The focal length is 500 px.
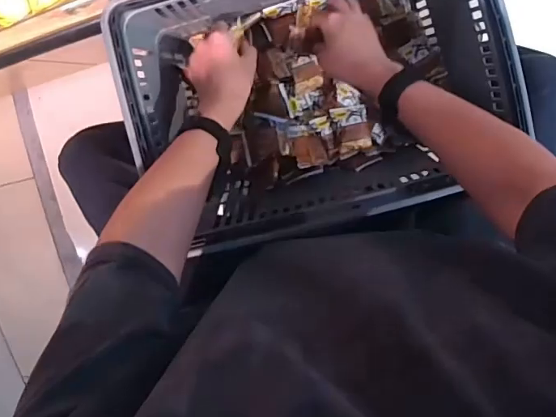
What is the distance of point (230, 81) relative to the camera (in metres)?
0.585

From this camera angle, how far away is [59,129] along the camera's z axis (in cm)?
114.0

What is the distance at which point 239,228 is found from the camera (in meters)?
0.614

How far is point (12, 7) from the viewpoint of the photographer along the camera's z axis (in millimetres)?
494

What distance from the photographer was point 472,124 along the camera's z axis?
0.442m

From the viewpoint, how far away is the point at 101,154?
66.3 centimetres

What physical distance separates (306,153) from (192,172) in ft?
0.828

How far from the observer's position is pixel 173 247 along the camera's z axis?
43.5cm

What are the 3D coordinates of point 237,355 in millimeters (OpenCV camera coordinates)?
(-23, 88, 288)

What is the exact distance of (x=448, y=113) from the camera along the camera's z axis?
1.520ft

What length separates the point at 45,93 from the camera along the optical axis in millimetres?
1115

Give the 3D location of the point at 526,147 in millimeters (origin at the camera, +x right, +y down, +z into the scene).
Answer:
(220, -46, 399)

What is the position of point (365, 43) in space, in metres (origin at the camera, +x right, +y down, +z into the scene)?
(0.104, -0.189, 0.553)
